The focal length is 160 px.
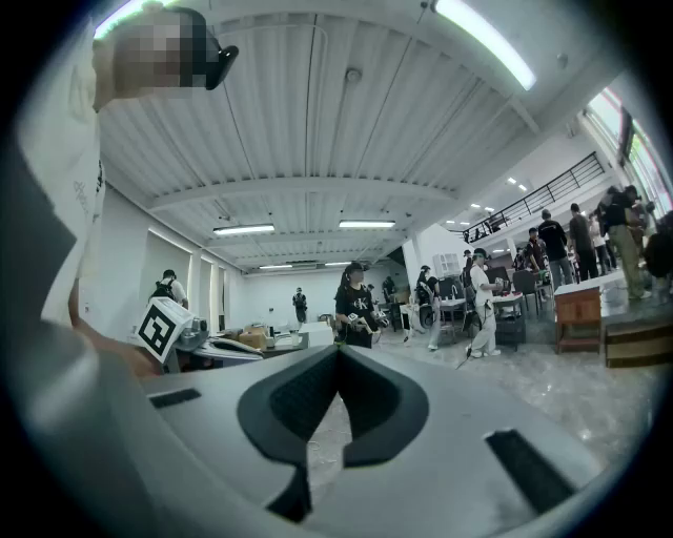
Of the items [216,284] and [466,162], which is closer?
[466,162]

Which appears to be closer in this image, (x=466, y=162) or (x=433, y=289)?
(x=466, y=162)

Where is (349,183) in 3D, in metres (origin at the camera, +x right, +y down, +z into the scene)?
(0.182, -1.221, 2.356)

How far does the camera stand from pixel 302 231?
4.100 meters

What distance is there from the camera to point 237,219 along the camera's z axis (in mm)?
3044

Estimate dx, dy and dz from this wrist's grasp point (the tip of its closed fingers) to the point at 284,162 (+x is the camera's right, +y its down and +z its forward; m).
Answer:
(-0.734, -1.415, 1.828)

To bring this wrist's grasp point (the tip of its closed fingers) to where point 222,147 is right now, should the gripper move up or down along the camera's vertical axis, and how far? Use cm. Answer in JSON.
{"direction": "up", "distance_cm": 145.9}

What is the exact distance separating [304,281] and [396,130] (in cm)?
455.9

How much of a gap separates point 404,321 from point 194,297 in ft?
19.162

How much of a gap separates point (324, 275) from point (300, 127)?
13.856 ft

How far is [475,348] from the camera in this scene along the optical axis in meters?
1.893

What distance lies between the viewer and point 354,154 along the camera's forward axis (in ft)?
6.413

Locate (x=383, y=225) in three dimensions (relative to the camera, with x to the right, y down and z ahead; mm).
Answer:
(979, -769, 3331)

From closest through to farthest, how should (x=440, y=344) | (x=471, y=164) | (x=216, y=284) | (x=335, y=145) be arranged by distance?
(x=335, y=145) → (x=471, y=164) → (x=440, y=344) → (x=216, y=284)

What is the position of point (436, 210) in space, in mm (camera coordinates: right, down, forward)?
(2424, -1231, 3446)

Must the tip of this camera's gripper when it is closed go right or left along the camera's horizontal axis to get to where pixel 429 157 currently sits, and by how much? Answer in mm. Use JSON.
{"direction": "right", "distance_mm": 1411}

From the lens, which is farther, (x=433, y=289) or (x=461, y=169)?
(x=433, y=289)

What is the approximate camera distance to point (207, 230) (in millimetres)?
3234

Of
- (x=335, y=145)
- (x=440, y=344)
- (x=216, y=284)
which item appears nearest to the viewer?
(x=335, y=145)

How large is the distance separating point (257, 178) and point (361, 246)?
362.7 cm

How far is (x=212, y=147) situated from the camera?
1410 millimetres

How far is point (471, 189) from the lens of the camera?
250.4cm

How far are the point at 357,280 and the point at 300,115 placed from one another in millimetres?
1959

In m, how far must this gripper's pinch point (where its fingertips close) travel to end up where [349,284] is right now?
1.761

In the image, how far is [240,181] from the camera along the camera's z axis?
80.87 inches

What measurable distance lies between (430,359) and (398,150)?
3364 millimetres

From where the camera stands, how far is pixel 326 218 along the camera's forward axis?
359.8cm
